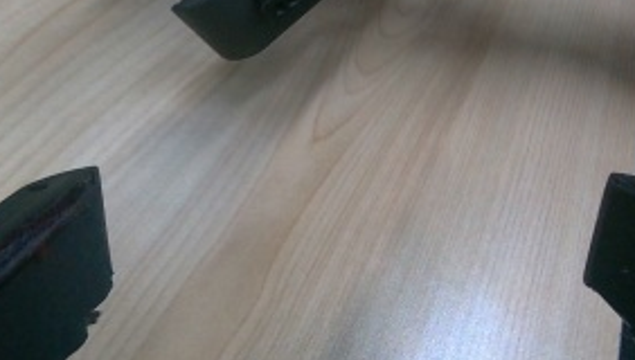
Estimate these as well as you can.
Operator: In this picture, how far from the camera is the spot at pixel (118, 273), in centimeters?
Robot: 15.2 cm
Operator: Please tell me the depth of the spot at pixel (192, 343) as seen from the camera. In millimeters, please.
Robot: 144 mm
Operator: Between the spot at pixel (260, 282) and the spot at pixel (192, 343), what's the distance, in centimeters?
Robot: 2.8 cm
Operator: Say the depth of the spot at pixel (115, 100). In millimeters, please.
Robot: 189 mm
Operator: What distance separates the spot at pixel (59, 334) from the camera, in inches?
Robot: 2.7 in
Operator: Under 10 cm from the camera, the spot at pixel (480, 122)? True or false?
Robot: false
